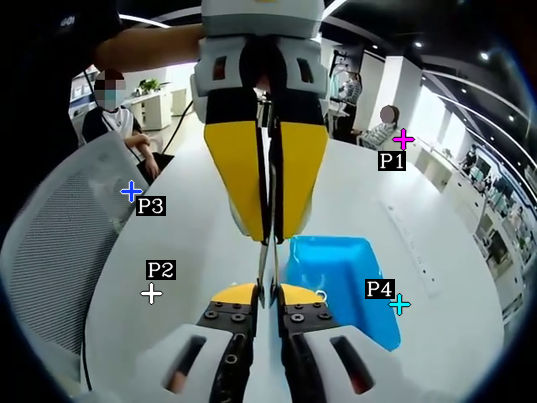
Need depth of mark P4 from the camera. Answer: ~7.8 in.
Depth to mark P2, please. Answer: ~6.8 in.
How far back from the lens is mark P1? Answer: ~103.1 in.
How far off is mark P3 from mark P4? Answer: ~21.4 in.
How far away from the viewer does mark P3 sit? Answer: ~11.2 in.
